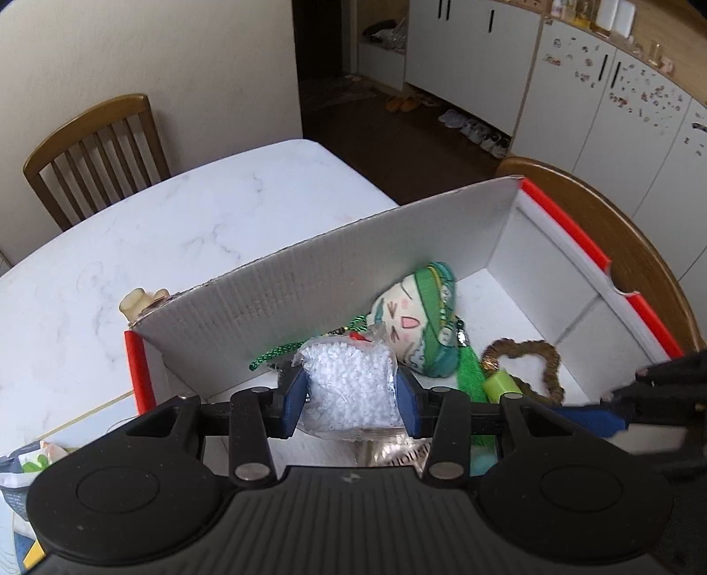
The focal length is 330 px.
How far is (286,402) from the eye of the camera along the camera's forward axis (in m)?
0.107

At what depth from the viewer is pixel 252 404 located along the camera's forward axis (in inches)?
3.62

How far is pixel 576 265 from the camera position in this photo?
0.195 meters

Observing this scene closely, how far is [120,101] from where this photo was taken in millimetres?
643

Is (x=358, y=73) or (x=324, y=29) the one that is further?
(x=358, y=73)

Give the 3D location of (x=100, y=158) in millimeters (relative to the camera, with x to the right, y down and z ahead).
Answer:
(-787, -429, 752)

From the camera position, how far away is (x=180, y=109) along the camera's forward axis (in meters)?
0.855

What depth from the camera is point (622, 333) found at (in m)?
0.172

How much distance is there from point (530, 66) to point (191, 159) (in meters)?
1.674

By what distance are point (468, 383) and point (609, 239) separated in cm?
31.6

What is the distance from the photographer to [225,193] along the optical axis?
0.372 metres

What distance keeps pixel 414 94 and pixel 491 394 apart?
254.3 cm

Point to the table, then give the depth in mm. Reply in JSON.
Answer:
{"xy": [176, 229], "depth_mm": 338}

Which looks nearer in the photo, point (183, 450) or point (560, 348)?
point (183, 450)

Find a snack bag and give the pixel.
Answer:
(26, 464)

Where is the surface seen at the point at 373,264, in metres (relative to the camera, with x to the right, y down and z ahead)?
(0.014, -0.019, 0.211)

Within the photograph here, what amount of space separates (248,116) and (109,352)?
3.433 feet

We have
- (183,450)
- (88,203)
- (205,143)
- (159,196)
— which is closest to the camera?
(183,450)

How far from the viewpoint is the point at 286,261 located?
0.173 meters
